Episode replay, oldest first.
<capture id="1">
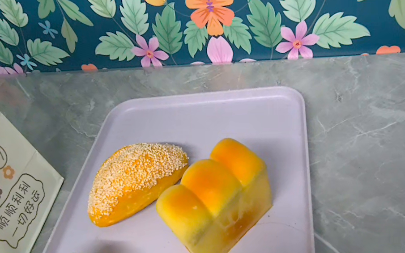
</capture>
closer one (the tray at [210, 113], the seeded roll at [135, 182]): seeded roll
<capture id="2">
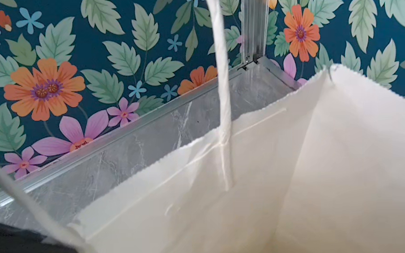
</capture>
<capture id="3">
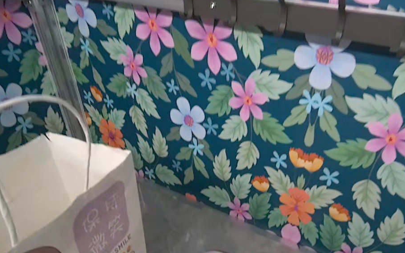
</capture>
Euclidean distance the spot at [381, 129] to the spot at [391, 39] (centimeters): 13.1
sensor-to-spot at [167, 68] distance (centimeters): 60.9
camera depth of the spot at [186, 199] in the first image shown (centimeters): 23.4
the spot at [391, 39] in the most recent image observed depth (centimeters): 34.0
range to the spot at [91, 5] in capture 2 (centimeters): 46.3
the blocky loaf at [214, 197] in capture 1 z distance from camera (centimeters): 23.3
